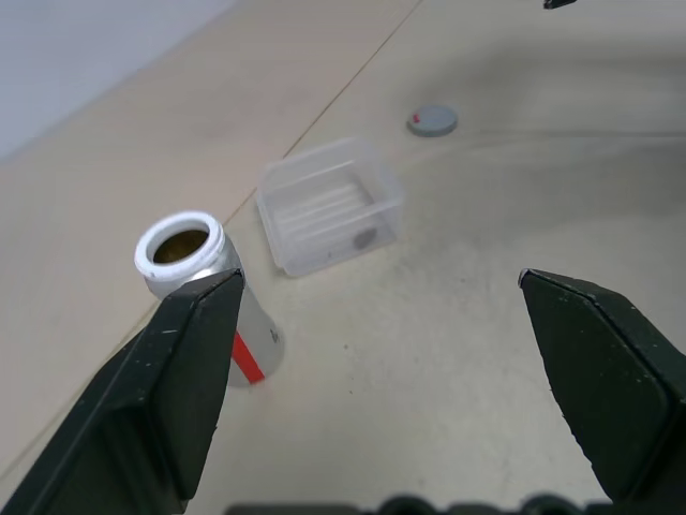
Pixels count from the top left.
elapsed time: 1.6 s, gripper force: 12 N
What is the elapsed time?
The elapsed time is 1.6 s.
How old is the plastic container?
The photo can't show how old the container is.
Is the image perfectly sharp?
No, the image looks somewhat soft and grainy.
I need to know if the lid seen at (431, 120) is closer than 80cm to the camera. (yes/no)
Yes.
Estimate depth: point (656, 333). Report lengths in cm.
6.7cm.
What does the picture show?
Two dark gripper fingers frame a pale surface holding an open white bottle with a red stripe, a clear plastic container and a small round grey lid.
